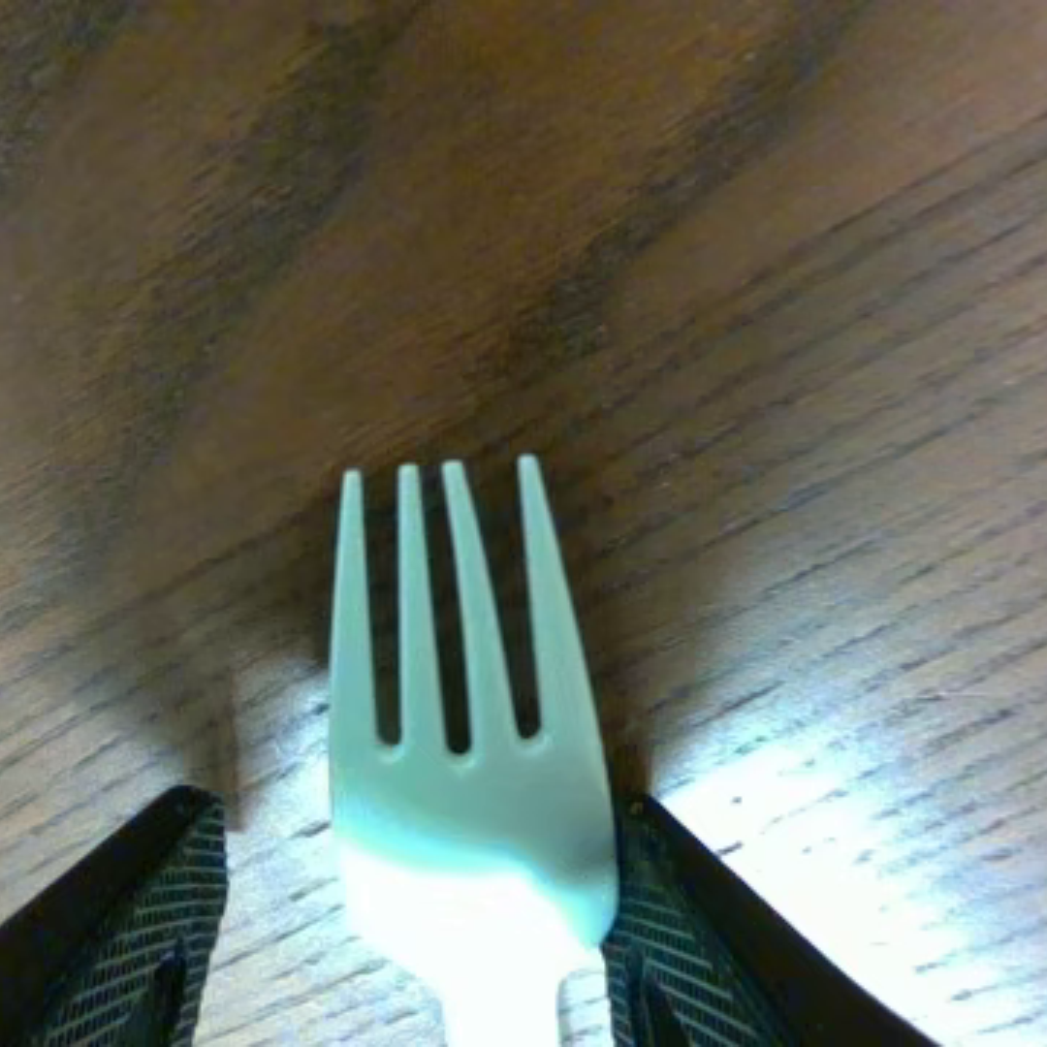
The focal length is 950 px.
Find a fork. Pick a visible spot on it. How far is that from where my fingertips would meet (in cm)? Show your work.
Where the fingertips would meet: pixel (405, 865), depth ≈ 9.5 cm
Fork: pixel (469, 830), depth ≈ 8.3 cm
Ahead = object depth − fingertip depth = 8.3 − 9.5 = -1.2 cm
Right of the fingertips ≈ 0.6 cm
Down from the fingertips ≈ -0.8 cm
Total distance = √(ahead² + right² + down²) = √((-1.2)² + 0.6² + (-0.8)²) = 1.6 cm
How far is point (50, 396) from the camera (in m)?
0.08
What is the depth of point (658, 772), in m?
0.09
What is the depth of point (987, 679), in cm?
8.5
